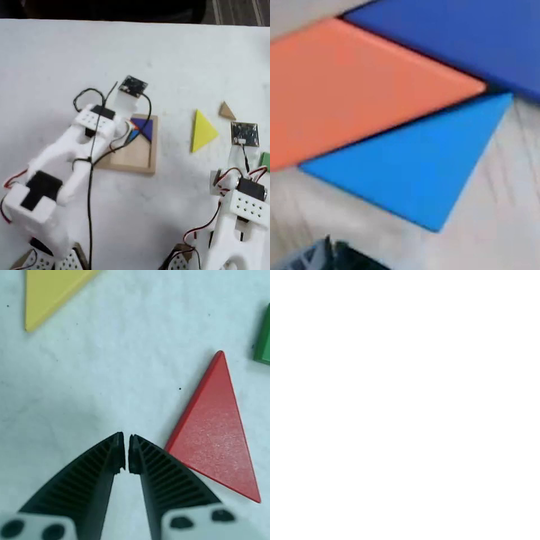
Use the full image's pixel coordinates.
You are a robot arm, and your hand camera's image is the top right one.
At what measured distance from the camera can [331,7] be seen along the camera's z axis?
0.110 metres

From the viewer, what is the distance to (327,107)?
0.111 m

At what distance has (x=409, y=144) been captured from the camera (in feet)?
0.370

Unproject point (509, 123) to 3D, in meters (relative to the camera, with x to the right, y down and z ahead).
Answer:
(0.023, -0.002, 0.121)

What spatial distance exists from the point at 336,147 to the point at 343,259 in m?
0.025

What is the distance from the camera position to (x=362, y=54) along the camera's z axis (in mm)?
109

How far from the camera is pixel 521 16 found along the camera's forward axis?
0.365 ft

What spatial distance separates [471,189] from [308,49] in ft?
0.156

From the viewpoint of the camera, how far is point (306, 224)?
122mm

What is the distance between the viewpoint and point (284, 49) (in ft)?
0.357

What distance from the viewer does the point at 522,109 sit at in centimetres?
12.1

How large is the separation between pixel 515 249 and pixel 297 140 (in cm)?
5.6

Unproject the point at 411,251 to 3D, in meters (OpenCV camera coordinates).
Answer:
(0.002, 0.027, 0.125)

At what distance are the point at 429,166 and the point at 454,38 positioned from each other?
27mm
